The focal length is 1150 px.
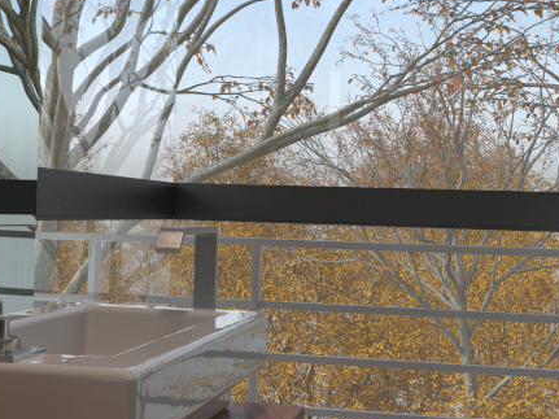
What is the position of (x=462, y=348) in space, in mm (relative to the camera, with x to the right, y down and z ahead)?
(5610, 4283, 36034)

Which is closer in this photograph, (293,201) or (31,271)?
(31,271)

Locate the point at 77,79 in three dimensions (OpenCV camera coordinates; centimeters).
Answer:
(-71, -46, 401)

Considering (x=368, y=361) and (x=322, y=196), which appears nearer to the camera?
(x=322, y=196)

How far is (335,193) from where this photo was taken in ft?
9.27

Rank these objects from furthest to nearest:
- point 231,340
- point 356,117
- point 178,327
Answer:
point 356,117 > point 178,327 > point 231,340

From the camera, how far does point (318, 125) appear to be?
14897mm

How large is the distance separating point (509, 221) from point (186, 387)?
1582 millimetres

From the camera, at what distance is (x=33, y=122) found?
1.89 meters

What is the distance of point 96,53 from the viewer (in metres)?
4.13

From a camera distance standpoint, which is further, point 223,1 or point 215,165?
point 215,165

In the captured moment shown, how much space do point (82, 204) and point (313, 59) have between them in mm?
13416

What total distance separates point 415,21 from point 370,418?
2669 millimetres

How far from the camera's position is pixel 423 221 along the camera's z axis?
110 inches

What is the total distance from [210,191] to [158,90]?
1265 centimetres

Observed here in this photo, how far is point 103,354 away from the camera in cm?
183

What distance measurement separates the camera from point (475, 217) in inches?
109

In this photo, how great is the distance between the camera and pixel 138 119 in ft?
14.7

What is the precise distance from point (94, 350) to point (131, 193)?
0.74 meters

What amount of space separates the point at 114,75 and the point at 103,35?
31.5 ft

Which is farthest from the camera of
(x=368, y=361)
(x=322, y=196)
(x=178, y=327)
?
(x=368, y=361)

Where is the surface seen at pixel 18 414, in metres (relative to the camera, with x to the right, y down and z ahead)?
(-0.26, 0.21, 1.14)

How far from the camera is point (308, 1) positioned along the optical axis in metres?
19.4
